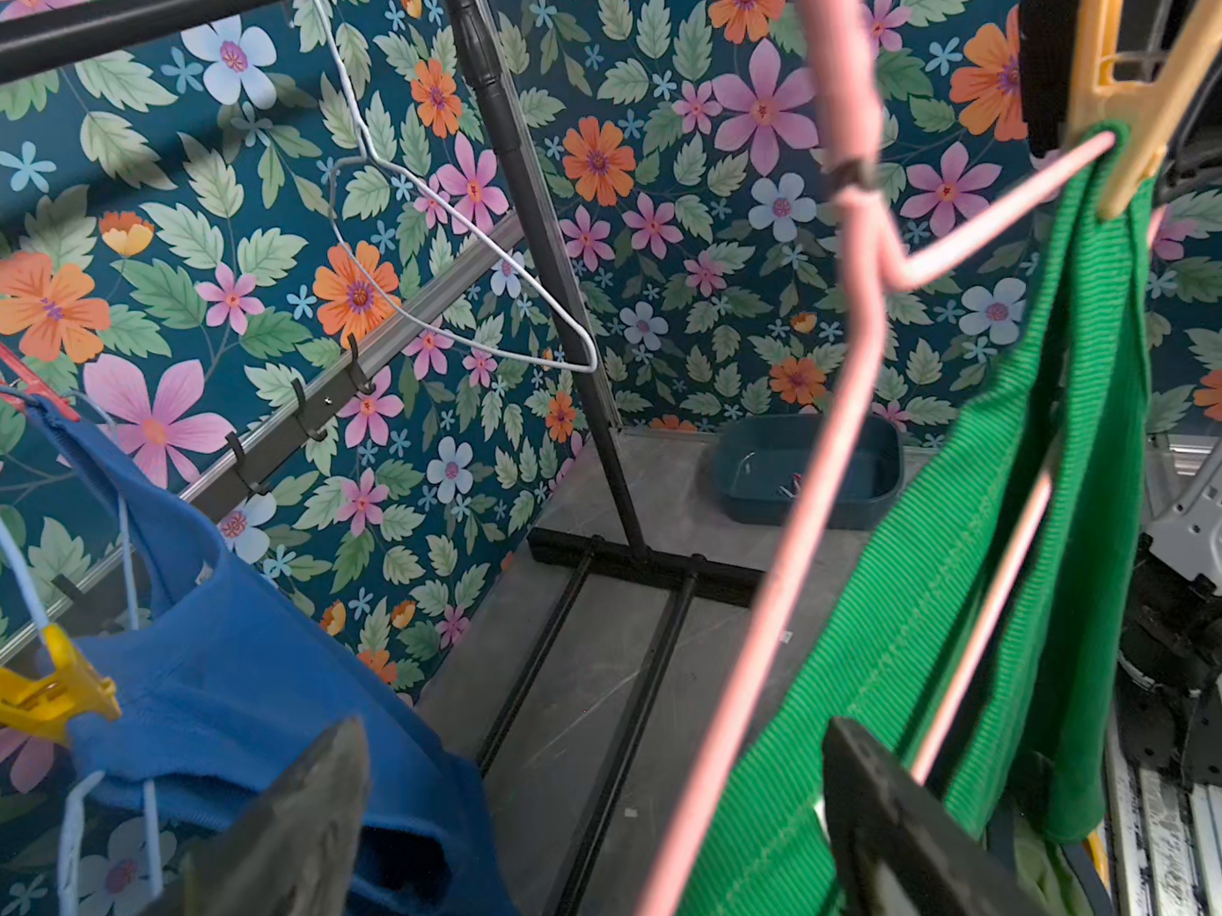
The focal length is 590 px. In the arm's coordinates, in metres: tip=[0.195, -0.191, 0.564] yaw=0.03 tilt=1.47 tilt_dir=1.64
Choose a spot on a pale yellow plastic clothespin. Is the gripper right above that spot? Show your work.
Pale yellow plastic clothespin: at (1151, 106)
Where the gripper would land: below the image
Gap right in the image: about 0.154 m
Gap up in the image: about 0.112 m
Image right, in the arm's axes = (cos(yaw), sin(yaw)) = (cos(0.03), sin(0.03)) = (1.000, 0.030)
Image up, in the arm's axes = (-sin(yaw), cos(yaw)) = (-0.030, 1.000)
Move = gap right * image right + gap up * image up = 0.154 * (1.000, 0.030) + 0.112 * (-0.030, 1.000) = (0.151, 0.117) m
Goal = tip + move = (0.195, -0.191) + (0.151, 0.117) = (0.346, -0.074) m
Distance to move = sqrt(0.151^2 + 0.117^2) = 0.191 m
Lined up (within 0.02 m)? 0.191 >= 0.02, so no
